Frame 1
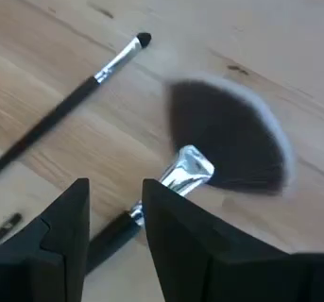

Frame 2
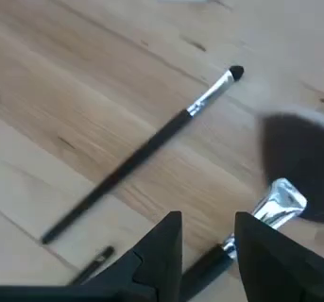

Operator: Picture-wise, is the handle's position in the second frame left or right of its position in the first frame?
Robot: right
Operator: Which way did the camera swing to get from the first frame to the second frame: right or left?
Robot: left
